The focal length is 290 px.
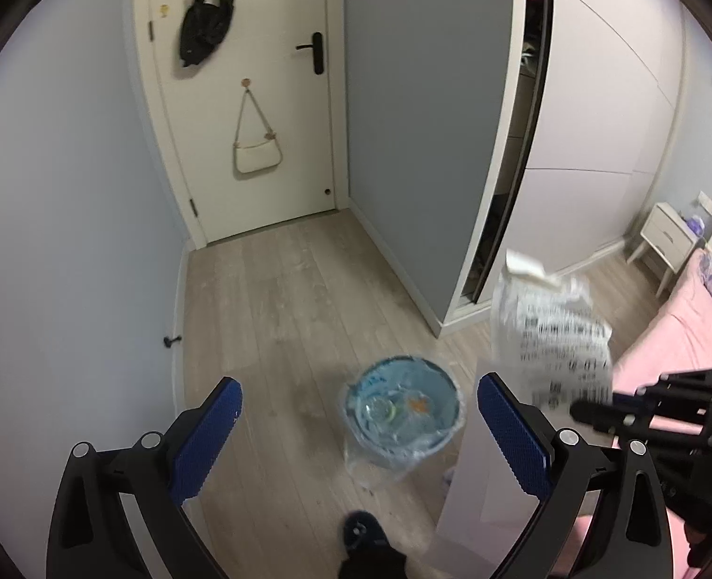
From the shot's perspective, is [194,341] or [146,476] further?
[194,341]

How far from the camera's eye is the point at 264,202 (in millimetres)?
1305

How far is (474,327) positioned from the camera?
3.439 feet

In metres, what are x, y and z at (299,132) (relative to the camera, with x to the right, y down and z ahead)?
(-0.245, -0.677, 1.123)

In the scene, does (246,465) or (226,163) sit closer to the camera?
(246,465)

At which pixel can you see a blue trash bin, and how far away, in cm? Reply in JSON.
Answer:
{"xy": [404, 415], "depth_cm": 61.4}

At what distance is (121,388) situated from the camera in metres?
0.52

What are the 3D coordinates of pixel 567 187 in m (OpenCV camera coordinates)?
(0.698, -0.344, 0.738)

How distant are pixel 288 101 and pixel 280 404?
114.2 cm

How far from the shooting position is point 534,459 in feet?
0.20

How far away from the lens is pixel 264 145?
1088 mm

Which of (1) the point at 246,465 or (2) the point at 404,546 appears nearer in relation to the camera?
(2) the point at 404,546

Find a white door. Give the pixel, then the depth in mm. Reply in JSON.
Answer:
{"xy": [248, 107], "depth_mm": 952}

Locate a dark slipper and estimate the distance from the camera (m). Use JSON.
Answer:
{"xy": [362, 532], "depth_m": 0.584}

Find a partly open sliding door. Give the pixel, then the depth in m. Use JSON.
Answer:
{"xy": [575, 131], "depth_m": 0.575}

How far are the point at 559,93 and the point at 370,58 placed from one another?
65.8 cm

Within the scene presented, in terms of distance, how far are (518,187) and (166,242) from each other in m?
1.32

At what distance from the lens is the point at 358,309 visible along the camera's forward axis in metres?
1.12

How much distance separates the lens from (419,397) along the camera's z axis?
63.9 cm

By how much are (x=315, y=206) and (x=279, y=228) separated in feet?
0.74

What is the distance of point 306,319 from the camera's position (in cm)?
108.5

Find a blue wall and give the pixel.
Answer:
(68, 226)
